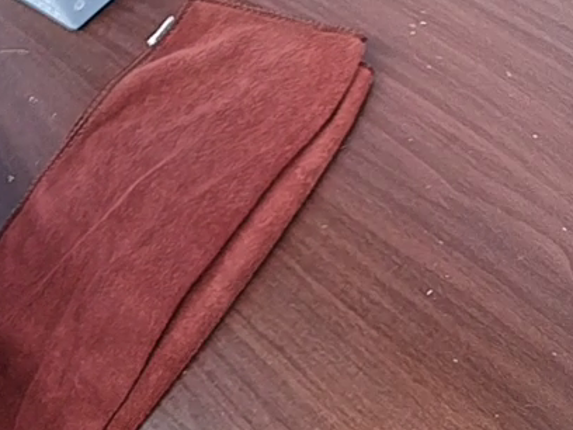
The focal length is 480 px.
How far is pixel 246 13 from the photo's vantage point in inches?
12.81

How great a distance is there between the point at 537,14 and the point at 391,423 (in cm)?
29.8

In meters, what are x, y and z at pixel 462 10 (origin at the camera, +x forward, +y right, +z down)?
(0.309, 0.130, -0.147)

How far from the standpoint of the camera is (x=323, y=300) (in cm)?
24.2

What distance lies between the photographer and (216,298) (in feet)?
0.81

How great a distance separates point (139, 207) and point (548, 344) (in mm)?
240

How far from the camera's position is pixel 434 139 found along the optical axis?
0.27 m

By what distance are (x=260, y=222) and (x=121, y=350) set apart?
10.2 cm

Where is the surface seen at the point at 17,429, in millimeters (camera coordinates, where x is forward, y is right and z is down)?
(223, -153, 123)

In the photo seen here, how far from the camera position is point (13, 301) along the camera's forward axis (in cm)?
25.7

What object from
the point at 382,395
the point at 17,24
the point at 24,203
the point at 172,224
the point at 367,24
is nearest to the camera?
the point at 382,395

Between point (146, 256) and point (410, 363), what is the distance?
15.1 centimetres

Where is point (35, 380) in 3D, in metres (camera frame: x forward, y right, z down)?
(0.234, -0.142, 0.094)

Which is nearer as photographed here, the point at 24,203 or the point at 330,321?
the point at 330,321

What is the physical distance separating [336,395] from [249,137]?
0.504 feet

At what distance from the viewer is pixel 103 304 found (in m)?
0.24

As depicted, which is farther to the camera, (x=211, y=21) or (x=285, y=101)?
(x=211, y=21)

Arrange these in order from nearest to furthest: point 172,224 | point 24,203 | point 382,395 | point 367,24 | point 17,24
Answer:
1. point 382,395
2. point 172,224
3. point 24,203
4. point 367,24
5. point 17,24

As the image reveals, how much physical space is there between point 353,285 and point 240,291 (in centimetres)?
5.9

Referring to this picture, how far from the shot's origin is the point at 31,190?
0.29 metres

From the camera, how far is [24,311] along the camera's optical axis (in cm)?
25.3

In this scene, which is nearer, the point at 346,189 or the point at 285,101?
the point at 346,189

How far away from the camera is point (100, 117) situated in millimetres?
297
